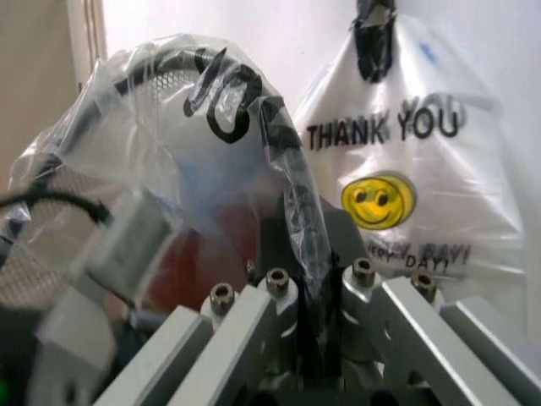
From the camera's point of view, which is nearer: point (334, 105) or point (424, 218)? Pretty sure it's point (424, 218).
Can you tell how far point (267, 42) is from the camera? 515 mm or so.
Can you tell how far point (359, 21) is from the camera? It's about 402 mm away.
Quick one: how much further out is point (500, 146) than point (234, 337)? Around 268 mm deeper.
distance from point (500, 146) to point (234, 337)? 408 mm or so.
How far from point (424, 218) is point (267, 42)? Best guess: 355 mm.
